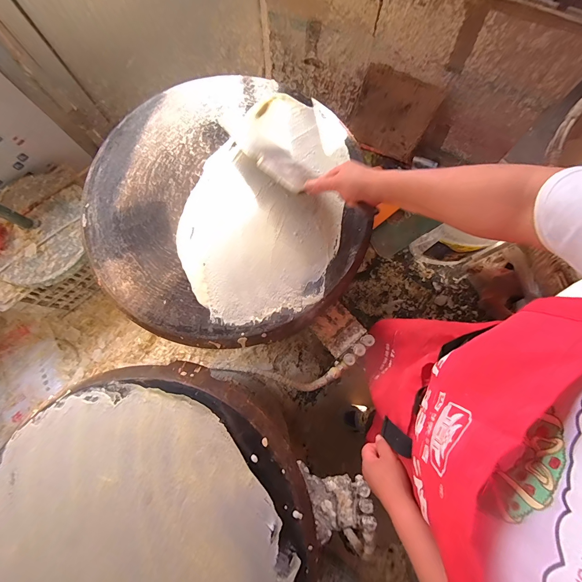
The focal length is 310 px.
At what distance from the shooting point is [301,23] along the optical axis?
0.754 meters

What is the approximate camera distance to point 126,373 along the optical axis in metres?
0.624

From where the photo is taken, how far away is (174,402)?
593mm

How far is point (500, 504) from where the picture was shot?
20.5 centimetres

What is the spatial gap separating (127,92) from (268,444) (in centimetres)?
125.2

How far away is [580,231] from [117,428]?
735mm

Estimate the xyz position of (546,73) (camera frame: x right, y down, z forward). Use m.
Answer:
(0.528, -0.450, 0.638)

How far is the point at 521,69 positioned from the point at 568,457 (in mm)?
794

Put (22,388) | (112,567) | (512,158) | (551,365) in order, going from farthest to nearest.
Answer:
(512,158) → (22,388) → (112,567) → (551,365)

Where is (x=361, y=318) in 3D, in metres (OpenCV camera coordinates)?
(0.321, 0.123, 1.400)

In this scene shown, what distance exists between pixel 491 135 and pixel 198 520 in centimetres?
110.7

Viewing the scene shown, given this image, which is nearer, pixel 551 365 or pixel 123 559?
pixel 551 365

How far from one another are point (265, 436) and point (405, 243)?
2.130 feet

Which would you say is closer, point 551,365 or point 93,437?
point 551,365

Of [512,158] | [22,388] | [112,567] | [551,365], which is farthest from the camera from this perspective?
[512,158]

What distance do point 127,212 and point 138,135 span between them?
7.74 inches

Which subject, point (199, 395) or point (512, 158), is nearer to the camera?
point (199, 395)

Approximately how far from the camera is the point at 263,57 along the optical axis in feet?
3.345

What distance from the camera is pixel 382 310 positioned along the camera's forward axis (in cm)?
139.3

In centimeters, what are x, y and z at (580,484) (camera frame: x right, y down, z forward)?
(16.6, 11.1, 17.7)

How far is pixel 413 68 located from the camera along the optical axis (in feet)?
2.449

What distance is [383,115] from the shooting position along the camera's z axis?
87.2 centimetres

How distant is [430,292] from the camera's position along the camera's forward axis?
55.14 inches
